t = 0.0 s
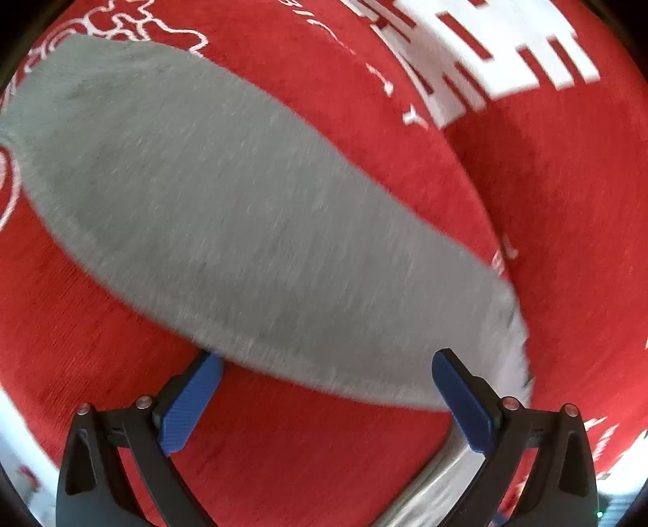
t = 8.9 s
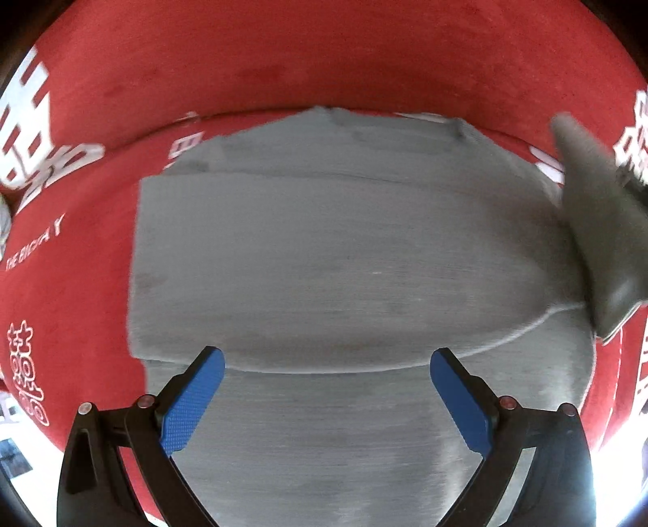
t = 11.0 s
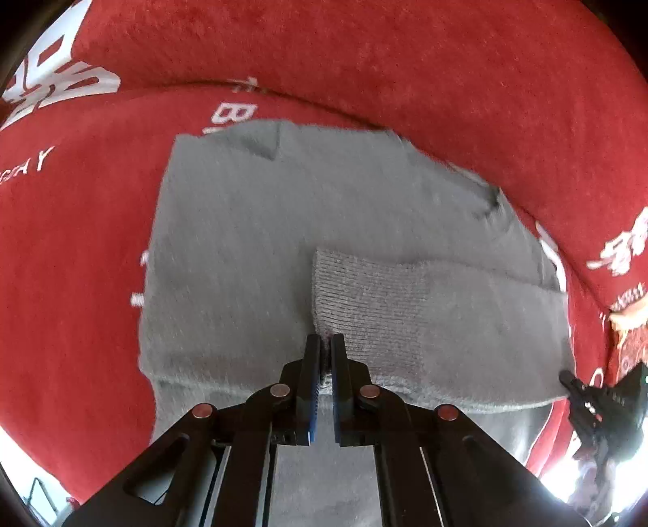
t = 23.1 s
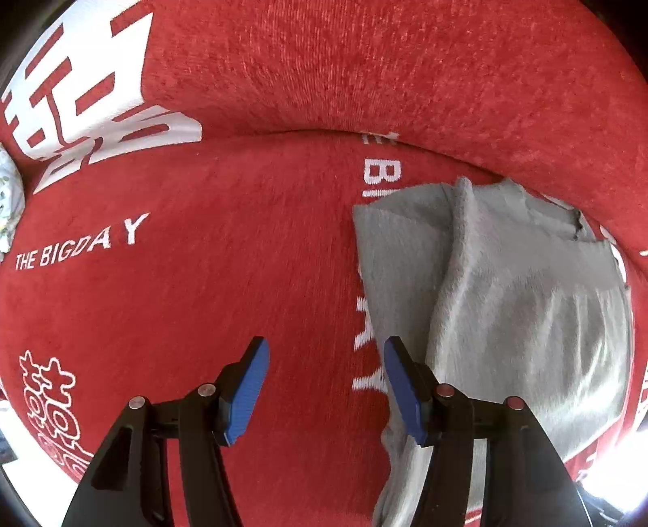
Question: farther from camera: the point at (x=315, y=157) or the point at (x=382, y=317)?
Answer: the point at (x=315, y=157)

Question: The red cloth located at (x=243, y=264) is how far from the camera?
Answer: 6.7 inches

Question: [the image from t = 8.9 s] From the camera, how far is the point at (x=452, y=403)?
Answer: 3.2 inches

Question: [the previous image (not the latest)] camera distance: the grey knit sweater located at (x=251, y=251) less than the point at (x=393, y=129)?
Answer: yep

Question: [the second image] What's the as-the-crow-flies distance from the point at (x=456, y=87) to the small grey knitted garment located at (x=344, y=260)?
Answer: 8.0 inches

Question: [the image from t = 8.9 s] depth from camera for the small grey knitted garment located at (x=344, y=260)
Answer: 7.0 inches

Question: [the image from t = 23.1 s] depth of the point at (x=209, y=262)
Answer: 6.7 inches

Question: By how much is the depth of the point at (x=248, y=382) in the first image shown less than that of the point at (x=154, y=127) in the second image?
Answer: 2.2 inches

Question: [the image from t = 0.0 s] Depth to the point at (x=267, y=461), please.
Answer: 5.2 inches

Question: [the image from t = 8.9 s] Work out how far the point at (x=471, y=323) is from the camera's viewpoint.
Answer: 6.5 inches

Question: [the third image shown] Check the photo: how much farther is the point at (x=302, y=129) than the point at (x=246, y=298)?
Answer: 1.7 inches

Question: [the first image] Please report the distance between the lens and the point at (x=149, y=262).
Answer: 3.8 inches

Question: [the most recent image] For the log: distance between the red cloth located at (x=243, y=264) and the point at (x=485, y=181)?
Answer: 9.3 inches

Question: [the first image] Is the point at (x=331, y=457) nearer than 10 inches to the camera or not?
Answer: yep

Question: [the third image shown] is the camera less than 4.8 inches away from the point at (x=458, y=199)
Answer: nope

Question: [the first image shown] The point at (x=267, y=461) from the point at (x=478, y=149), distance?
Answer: 14.3 inches

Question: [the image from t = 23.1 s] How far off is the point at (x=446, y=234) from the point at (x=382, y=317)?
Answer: 2.8 inches

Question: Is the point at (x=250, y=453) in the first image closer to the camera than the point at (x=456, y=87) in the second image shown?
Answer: yep

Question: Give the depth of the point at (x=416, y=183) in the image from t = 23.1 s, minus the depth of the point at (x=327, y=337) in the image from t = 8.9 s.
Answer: 1.2 inches

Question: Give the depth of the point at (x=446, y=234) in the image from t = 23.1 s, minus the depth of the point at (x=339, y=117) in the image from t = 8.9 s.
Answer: -2.7 inches

